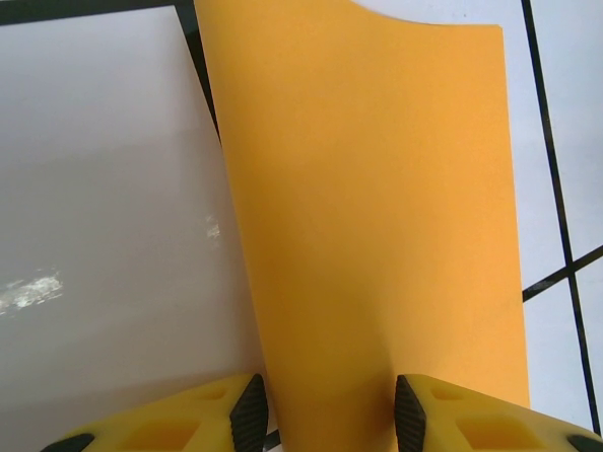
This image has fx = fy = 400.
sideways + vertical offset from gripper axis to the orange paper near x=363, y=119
Move 8 mm right and 57 mm up.
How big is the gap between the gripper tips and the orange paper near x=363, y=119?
65 mm from the fingertips.
